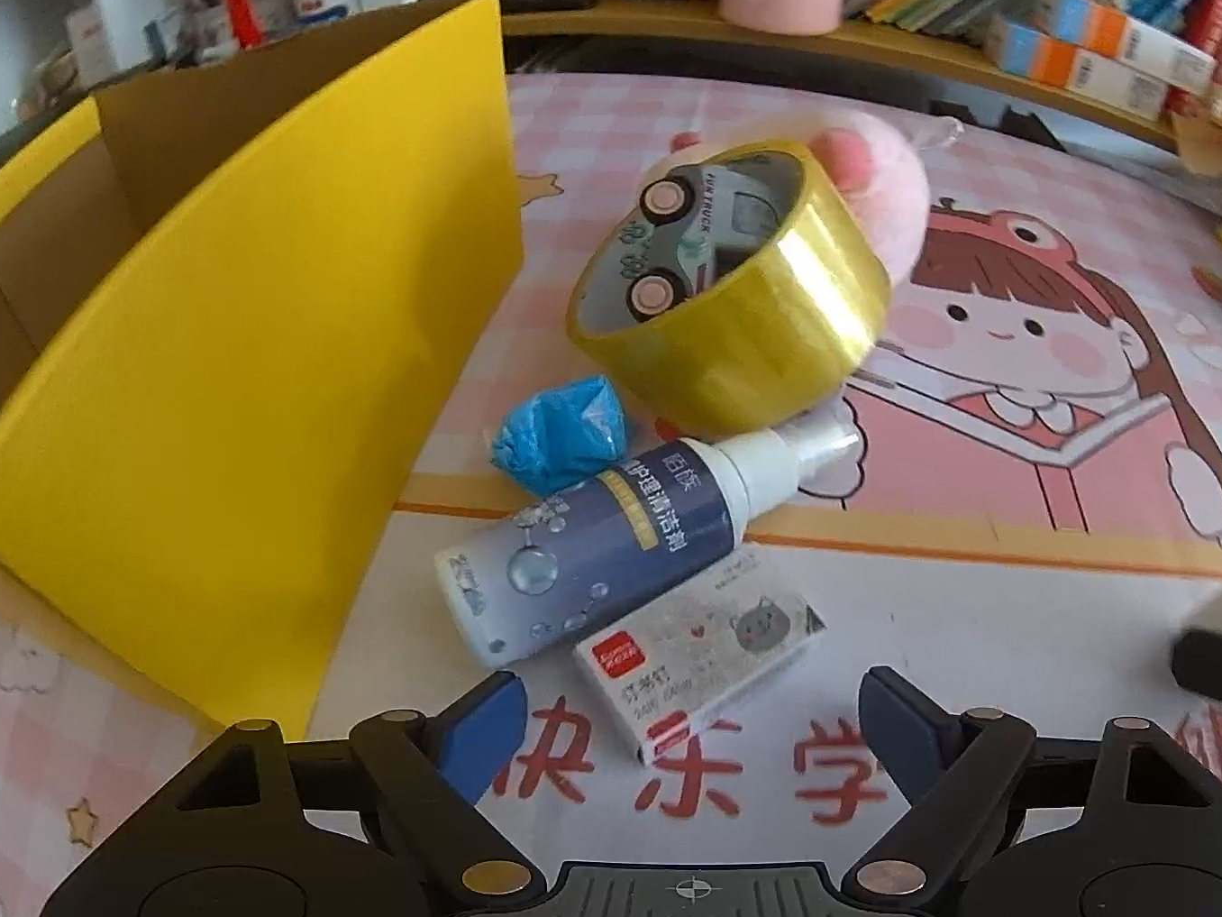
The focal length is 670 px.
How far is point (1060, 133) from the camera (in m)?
0.54
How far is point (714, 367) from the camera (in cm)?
16.0
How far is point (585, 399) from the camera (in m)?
0.16
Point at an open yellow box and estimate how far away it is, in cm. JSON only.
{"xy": [242, 365], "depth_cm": 11.0}
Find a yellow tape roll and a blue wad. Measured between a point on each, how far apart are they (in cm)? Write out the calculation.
Yellow tape roll: at (740, 311), depth ≈ 14.9 cm
Blue wad: at (560, 431), depth ≈ 16.1 cm
Gap across the image ≈ 5.1 cm
Depth gap = 16.1 - 14.9 = 1.2 cm
Straight-line distance = sqrt(gap across the image^2 + depth gap^2) = sqrt(5.1^2 + 1.2^2) = 5.2 cm
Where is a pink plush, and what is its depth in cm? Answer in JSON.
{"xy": [874, 189], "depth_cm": 19.6}
